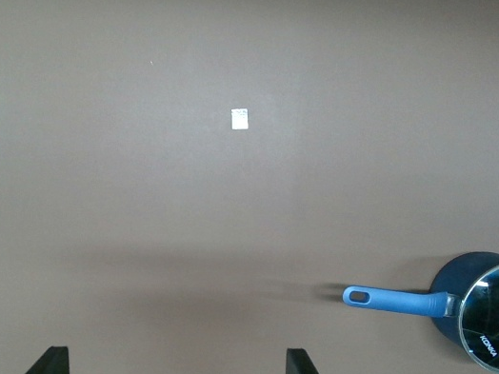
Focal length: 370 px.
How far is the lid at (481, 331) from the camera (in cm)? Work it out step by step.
Actual size ≈ 12.6 cm
Endpoints: (481, 276), (481, 364)
Size in pixels = 364 − 276 = 88 px
Depth = focal length × actual size ÷ size in pixels = 370 × 12.6 ÷ 88 = 53.0 cm
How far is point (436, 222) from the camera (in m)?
0.584
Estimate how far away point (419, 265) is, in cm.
59.2
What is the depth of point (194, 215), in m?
0.588
